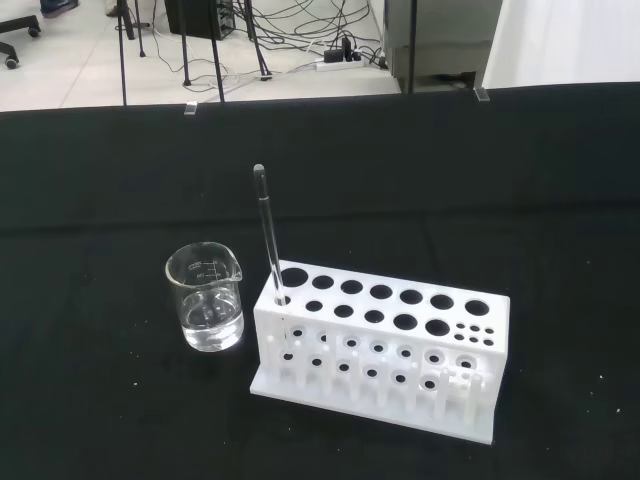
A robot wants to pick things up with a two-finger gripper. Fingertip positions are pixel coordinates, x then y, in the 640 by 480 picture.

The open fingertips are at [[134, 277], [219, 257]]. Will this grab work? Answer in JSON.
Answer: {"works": false, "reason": "slips"}

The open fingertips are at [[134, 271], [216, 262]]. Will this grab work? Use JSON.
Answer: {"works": false, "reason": "finger_hits_object"}

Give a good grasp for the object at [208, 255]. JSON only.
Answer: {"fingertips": [[160, 294], [249, 274]]}

